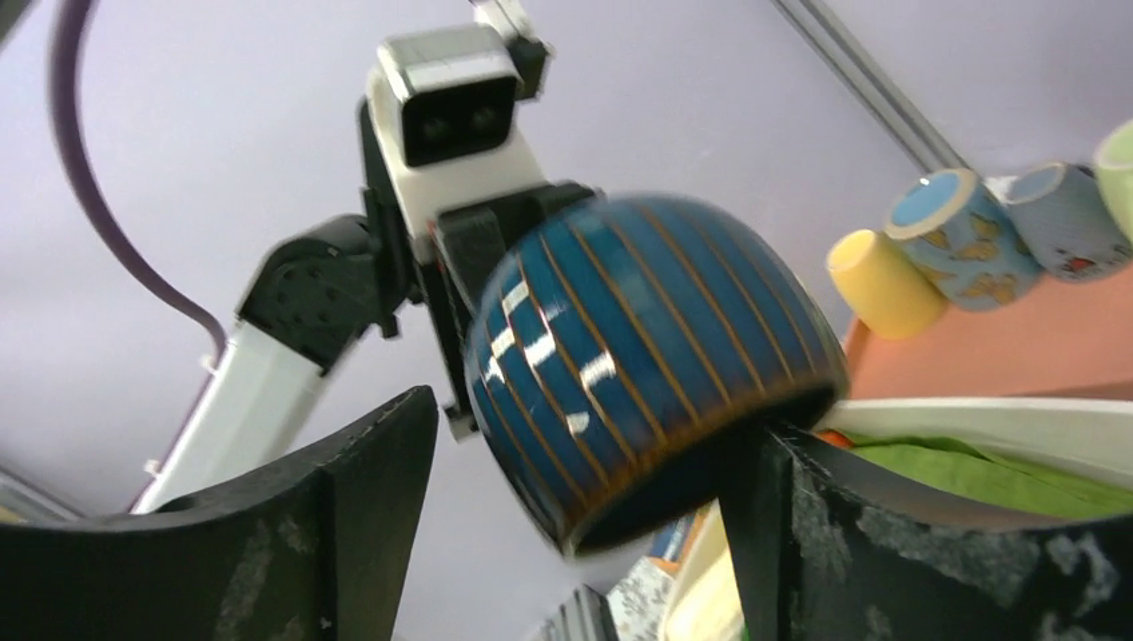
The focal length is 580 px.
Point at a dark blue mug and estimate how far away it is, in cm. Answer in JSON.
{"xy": [651, 337], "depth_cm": 10.6}
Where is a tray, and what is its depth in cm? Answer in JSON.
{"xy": [1048, 346], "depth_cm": 46.2}
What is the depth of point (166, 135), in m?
0.62
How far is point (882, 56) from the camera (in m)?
0.66
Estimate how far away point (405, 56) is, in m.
0.18
